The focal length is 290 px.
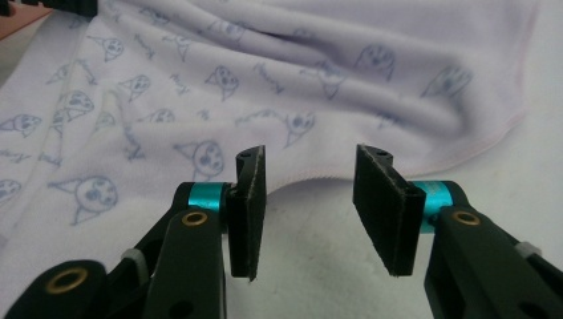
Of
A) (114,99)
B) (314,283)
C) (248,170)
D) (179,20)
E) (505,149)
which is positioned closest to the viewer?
(248,170)

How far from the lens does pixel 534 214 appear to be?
0.143 meters

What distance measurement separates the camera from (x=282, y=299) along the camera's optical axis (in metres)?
0.134

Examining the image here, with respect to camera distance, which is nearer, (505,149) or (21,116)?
(505,149)

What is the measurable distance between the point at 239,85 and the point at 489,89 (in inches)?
6.44

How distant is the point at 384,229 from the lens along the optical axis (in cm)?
8.2

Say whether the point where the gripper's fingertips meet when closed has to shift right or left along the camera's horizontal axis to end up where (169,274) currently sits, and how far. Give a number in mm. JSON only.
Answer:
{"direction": "left", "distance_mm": 29}

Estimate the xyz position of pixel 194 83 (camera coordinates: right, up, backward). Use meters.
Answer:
(-0.062, 0.056, -0.209)

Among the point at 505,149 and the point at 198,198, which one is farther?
the point at 505,149

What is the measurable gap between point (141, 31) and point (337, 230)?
8.73 inches

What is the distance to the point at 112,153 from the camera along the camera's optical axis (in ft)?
0.584

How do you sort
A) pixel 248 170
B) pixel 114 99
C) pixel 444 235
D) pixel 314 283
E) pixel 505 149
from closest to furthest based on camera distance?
pixel 444 235
pixel 248 170
pixel 314 283
pixel 505 149
pixel 114 99

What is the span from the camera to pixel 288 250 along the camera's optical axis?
146 mm

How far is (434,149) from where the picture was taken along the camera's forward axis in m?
0.170

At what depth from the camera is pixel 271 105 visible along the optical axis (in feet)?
0.631

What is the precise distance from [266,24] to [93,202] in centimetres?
16.6

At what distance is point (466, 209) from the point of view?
0.230 ft

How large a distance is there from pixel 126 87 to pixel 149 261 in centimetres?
18.5

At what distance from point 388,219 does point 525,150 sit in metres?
0.140

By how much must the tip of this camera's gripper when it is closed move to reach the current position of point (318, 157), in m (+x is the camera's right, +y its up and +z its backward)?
(0.013, 0.010, -0.055)

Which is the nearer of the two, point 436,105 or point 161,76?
point 436,105

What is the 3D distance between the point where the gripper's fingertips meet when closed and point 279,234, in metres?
0.051

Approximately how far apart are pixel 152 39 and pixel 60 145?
0.347 feet

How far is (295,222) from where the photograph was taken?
0.154m

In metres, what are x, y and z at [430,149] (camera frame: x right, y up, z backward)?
(0.090, 0.006, -0.171)

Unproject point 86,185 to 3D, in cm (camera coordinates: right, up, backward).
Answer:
(-11.5, -1.5, -16.9)

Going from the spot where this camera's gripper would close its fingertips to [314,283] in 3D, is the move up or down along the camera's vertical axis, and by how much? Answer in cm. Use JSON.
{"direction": "down", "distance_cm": 5.0}
